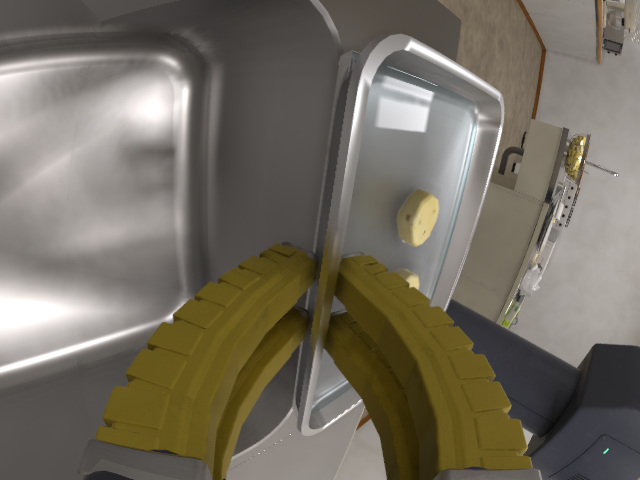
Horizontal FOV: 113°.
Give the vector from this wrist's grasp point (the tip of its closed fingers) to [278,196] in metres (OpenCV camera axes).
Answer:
(-0.024, -0.051, 0.052)

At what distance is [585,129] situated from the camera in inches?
119.68

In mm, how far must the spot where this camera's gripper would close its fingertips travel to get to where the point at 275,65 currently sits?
132

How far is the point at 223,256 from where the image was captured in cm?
27.0

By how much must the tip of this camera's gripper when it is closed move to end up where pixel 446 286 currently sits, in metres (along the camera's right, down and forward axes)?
(0.103, 0.013, 0.101)

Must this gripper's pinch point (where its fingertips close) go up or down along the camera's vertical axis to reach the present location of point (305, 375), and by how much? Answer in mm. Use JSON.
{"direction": "down", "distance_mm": 40}

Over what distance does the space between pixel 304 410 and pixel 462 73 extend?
0.612 ft

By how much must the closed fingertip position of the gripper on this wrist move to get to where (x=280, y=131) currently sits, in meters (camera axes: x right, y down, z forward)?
(-0.022, -0.089, 0.038)

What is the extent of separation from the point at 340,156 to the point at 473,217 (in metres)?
0.158

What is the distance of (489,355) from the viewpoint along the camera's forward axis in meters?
0.492

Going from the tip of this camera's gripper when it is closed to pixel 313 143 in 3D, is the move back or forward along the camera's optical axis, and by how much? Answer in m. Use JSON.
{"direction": "forward", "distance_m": 0.021}

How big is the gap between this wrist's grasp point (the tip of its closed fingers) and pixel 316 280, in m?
0.012

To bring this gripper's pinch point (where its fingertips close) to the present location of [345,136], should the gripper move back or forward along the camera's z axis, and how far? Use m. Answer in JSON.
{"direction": "back", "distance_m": 0.046}

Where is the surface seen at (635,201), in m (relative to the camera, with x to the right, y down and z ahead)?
(4.031, -0.492, 2.706)

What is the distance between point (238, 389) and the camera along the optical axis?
10.0 cm

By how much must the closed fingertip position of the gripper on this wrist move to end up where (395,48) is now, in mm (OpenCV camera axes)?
(27, -89, -51)

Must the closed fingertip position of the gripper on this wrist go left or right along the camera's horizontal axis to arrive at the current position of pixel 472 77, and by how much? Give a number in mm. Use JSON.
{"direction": "right", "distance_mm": 78}

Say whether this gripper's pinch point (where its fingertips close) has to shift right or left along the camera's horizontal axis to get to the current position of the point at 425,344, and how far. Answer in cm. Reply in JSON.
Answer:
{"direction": "right", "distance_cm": 3.2}

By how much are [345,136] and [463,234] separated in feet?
0.540

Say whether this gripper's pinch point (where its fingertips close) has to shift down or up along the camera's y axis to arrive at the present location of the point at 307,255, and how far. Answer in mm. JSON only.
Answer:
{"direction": "up", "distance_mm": 18}
